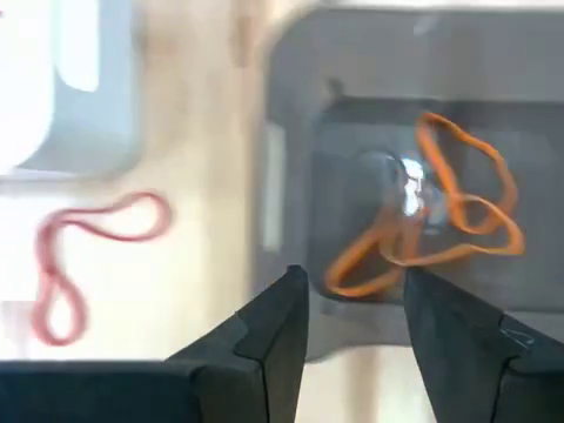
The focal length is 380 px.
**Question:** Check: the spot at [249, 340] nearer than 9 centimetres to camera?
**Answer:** Yes.

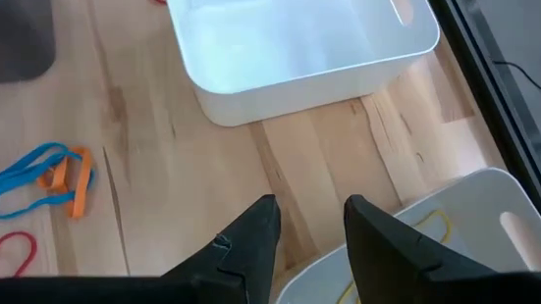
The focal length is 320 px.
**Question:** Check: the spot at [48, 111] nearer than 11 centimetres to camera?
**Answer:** No.

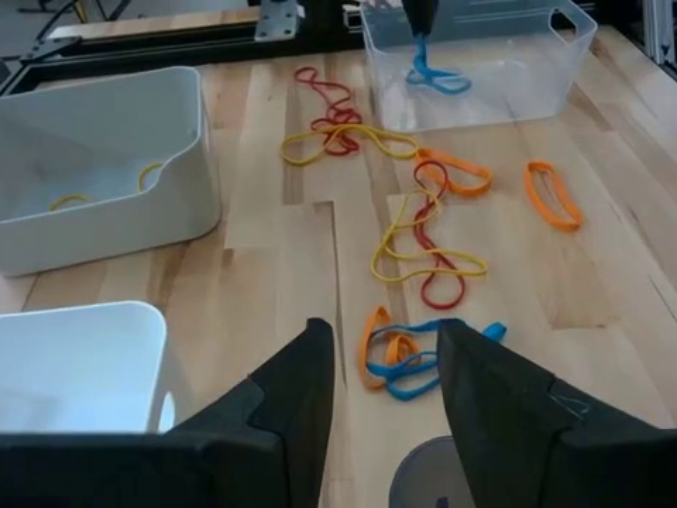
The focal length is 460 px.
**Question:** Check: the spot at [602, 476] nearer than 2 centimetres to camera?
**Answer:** No.

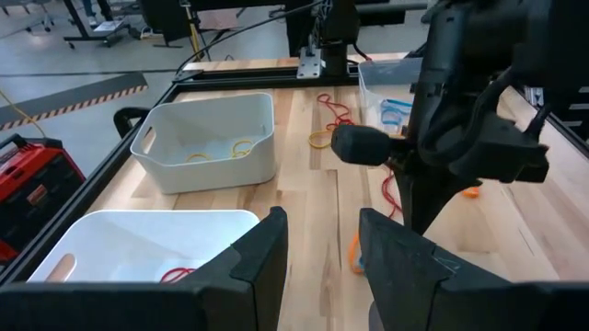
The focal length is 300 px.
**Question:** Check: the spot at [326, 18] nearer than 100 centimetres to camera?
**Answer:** Yes.

